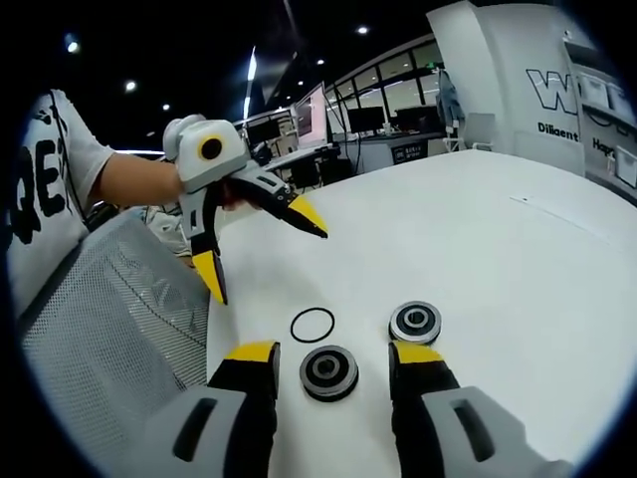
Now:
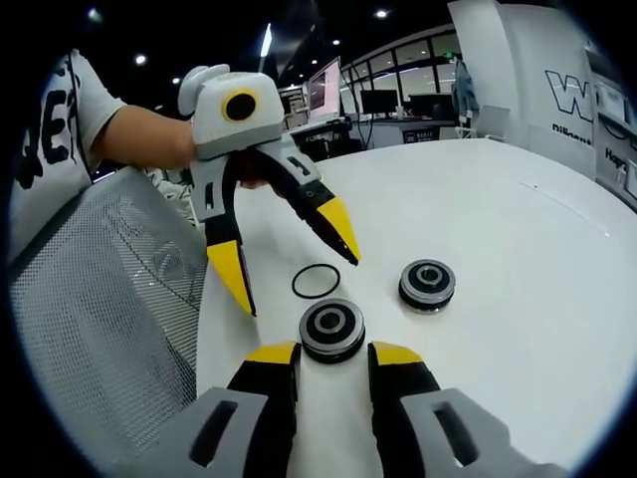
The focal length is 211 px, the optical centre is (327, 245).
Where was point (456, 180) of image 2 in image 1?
[445, 204]
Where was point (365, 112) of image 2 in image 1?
[353, 131]
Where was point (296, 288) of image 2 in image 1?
[294, 331]
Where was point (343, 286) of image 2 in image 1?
[337, 329]
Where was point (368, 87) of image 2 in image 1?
[355, 105]
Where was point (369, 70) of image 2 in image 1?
[355, 87]
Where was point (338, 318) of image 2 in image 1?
[334, 364]
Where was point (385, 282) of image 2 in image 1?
[375, 320]
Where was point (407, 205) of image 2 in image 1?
[397, 238]
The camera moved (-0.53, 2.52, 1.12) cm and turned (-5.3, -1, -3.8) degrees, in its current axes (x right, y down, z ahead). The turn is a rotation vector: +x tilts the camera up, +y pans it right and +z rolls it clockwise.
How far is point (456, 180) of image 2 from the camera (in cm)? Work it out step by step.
In image 1: (445, 204)
Lens distortion: too large to triangulate
Depth ≈ 32.3 cm
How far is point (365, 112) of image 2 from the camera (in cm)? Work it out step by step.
In image 1: (353, 131)
Lens distortion: too large to triangulate
Depth ≈ 209.8 cm
